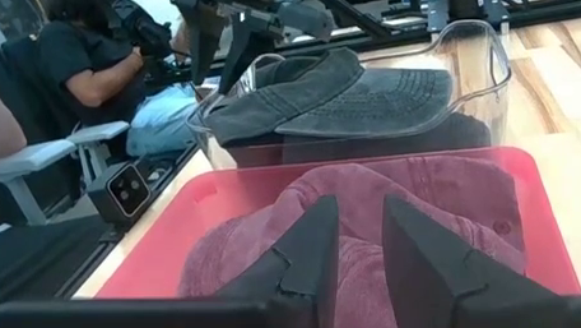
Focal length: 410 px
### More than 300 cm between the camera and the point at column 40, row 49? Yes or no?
no

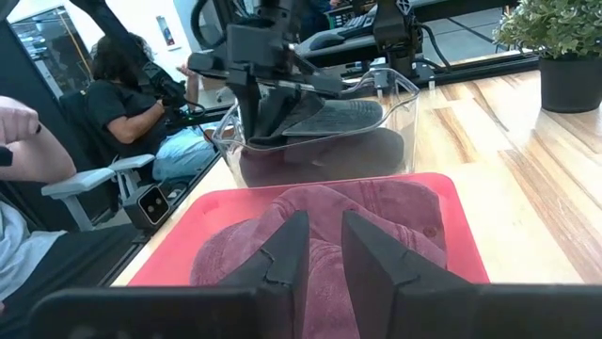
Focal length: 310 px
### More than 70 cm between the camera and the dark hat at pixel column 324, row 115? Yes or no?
no

